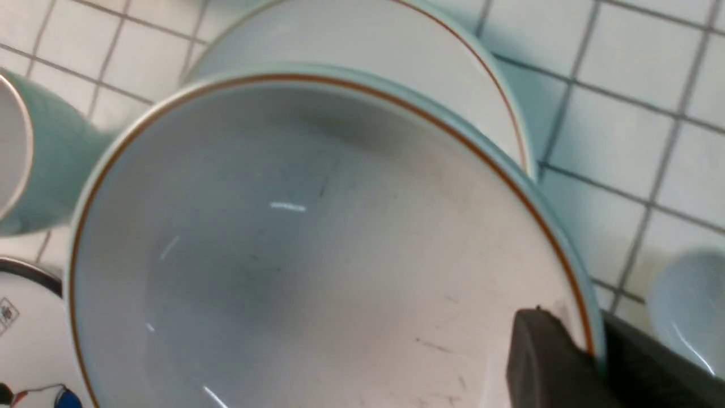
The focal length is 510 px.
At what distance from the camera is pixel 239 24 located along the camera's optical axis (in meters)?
0.25

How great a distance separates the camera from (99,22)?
0.28 metres

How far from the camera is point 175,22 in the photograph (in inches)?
10.81

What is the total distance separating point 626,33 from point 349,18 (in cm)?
12.5

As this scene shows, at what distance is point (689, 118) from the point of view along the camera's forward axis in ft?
0.73

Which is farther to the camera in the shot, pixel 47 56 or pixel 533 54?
pixel 47 56

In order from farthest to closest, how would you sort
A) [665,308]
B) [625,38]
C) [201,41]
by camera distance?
[201,41] > [625,38] > [665,308]

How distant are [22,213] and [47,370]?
0.11m

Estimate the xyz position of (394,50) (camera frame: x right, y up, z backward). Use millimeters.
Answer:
(10, 75, -237)

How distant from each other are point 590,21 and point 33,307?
12.39 inches

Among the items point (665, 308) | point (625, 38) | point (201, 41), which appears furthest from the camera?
point (201, 41)

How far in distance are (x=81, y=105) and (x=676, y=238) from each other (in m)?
0.31

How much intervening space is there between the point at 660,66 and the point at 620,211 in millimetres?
66

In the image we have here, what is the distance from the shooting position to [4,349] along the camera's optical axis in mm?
281

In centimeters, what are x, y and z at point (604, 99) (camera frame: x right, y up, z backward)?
(10.3, 5.1, -23.1)

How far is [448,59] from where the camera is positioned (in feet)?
0.76

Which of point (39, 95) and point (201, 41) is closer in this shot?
point (39, 95)

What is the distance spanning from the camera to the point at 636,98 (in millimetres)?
228

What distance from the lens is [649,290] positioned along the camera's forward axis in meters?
0.20

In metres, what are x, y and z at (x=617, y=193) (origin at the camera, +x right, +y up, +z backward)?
(0.108, 0.009, -0.228)

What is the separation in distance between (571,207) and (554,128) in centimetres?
3.6

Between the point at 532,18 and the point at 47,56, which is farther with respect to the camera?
the point at 47,56

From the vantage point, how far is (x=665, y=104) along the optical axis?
226 mm
